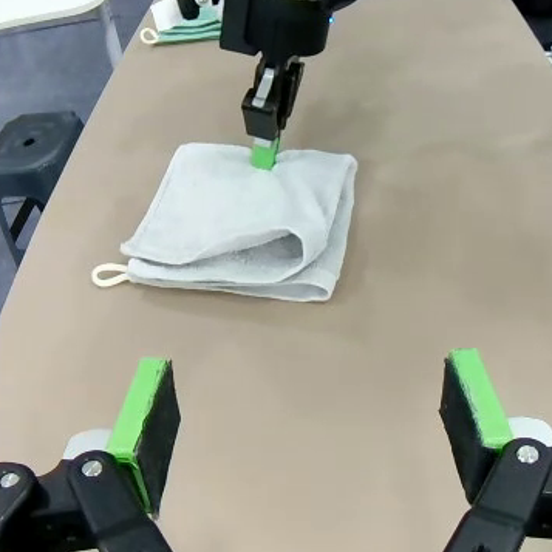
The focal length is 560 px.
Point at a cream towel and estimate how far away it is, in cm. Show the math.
Position in the image: (240, 220)
Edge pixels: (148, 208), (348, 230)
Apparent size = sqrt((348 - 148)**2 + (230 - 208)**2) = 201 px
Actual size ~ 19.2 cm
Depth = focal length * actual size / apparent size = 560 * 19.2 / 201 = 53.5 cm
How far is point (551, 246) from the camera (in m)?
0.475
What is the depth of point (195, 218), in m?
0.518
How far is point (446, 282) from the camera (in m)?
0.455
